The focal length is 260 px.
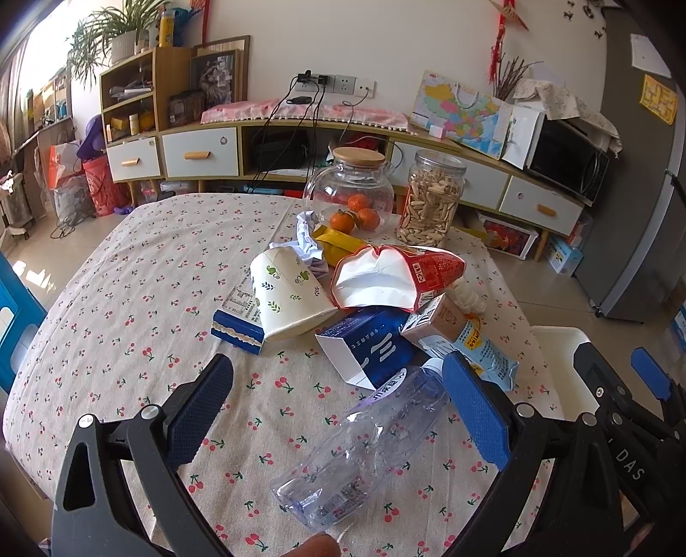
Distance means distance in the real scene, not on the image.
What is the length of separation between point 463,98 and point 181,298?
3.955 feet

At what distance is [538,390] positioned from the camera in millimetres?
242

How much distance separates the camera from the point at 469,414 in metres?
0.081

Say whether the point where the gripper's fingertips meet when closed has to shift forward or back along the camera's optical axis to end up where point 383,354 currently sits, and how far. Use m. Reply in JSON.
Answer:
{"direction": "forward", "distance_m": 0.093}

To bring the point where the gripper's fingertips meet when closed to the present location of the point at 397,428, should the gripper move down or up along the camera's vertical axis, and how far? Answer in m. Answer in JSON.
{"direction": "down", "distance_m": 0.092}

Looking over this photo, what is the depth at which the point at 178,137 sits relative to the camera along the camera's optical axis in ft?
2.625

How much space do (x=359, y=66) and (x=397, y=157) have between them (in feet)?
1.608

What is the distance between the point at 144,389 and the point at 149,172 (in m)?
1.138

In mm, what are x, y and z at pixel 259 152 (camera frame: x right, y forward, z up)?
(-298, 886, 498)

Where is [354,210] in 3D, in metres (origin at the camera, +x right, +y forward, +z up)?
(0.026, 0.418, 0.119)

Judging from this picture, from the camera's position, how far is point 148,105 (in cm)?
76.0

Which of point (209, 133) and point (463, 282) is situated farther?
point (209, 133)

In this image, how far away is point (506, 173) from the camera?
2.648 ft

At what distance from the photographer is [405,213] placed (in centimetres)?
40.7

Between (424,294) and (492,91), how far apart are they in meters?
1.183

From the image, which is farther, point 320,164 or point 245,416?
point 320,164

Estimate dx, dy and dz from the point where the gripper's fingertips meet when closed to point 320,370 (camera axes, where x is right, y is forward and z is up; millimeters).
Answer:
(-17, 120, -51)

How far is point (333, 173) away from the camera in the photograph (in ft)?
1.277

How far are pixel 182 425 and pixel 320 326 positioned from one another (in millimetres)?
220

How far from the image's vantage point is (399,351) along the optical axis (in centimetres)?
23.4

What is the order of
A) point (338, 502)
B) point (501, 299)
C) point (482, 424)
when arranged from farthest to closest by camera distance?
point (501, 299), point (338, 502), point (482, 424)

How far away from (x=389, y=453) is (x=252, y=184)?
1021mm

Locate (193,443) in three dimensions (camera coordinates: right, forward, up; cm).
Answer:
(-4.9, 6.8, -5.5)

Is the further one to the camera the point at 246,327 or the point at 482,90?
the point at 482,90

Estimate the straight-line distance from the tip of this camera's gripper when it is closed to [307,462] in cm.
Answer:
11.9

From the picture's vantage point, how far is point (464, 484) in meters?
0.165

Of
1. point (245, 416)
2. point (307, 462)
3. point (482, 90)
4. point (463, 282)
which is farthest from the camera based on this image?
point (482, 90)
